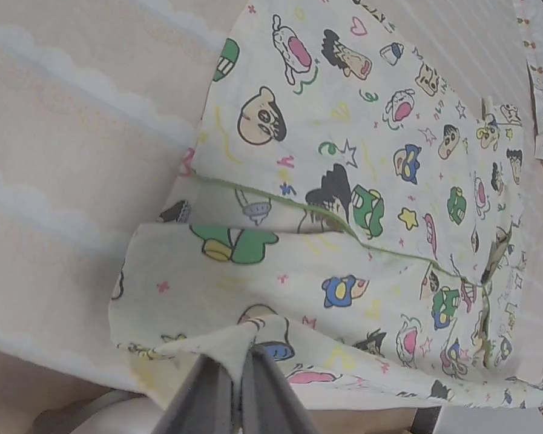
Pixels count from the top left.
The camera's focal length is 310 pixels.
Q: distance between the point at column 150, row 58 and the point at column 463, row 28?
1. 0.81 m 2. 1.76 m 3. 0.55 m 4. 1.19 m
3.
How far do you reckon the point at column 359, row 324 is from the point at column 89, row 108?
1. 0.11 m 2. 0.38 m 3. 0.25 m 4. 0.17 m
3.
Does the point at column 150, row 58 or the point at column 463, row 28 sit farther from the camera?
1. the point at column 463, row 28 2. the point at column 150, row 58
1.
Say the depth of the point at column 474, row 32.
1. 0.93 m 2. 1.78 m 3. 0.48 m
3.
Estimate how far the point at column 474, row 32 lies from the point at column 329, row 223 in the physical scene.
1. 1.15 m 2. 0.55 m
2.
What's the range from the camera to the point at column 170, row 242?
1. 0.38 m 2. 0.25 m 3. 0.58 m 4. 0.16 m
4.
Pick the nearer of the point at column 89, row 108 and the point at column 329, row 223.
1. the point at column 89, row 108 2. the point at column 329, row 223
1.
